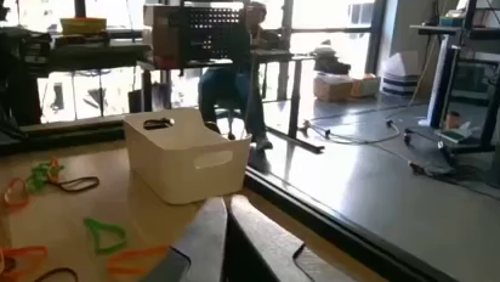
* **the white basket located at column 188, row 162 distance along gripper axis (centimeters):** 36.6
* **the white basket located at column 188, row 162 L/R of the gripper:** left
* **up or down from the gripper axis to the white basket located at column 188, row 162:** down
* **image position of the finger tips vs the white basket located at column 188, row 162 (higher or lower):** lower
